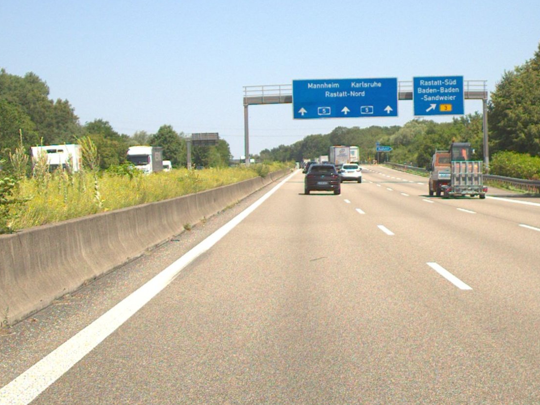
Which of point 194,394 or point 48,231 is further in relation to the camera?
point 48,231

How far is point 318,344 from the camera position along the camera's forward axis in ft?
47.9

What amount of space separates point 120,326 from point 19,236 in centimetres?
190

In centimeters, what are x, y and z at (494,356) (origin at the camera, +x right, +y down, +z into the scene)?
(183, 125, 1368)

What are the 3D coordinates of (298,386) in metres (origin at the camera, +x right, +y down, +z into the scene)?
(0.20, 1.27, 11.76)

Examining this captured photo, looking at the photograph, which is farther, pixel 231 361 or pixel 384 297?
pixel 384 297

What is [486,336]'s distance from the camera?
599 inches

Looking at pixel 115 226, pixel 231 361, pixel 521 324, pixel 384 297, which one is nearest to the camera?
pixel 231 361

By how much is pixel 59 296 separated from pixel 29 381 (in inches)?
256

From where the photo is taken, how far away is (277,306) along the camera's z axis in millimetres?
18573

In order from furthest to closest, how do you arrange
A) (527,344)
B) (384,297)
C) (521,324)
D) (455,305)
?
(384,297)
(455,305)
(521,324)
(527,344)

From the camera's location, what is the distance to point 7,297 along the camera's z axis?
16.0 meters

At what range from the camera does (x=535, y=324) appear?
649 inches

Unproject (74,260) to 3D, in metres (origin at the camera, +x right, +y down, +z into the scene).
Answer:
(-2.39, 0.70, 20.63)

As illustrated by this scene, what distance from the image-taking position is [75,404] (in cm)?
1092

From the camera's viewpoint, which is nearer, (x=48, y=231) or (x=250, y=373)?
(x=250, y=373)

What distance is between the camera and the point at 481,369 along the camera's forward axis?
41.8ft

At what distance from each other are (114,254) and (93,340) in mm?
9490

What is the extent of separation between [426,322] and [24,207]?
5.76 metres

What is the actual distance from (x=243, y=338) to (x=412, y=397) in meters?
4.18

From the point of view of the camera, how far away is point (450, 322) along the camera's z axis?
16.6m

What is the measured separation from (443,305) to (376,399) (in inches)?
301

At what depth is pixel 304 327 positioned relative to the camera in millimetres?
16086
